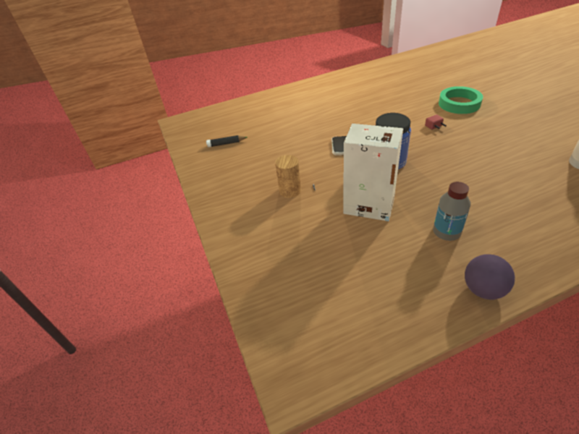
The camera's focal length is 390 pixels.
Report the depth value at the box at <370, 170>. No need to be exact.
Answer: Close to 65cm.
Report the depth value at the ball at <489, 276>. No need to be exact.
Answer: Close to 54cm.
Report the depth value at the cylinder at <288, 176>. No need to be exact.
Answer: Close to 75cm.
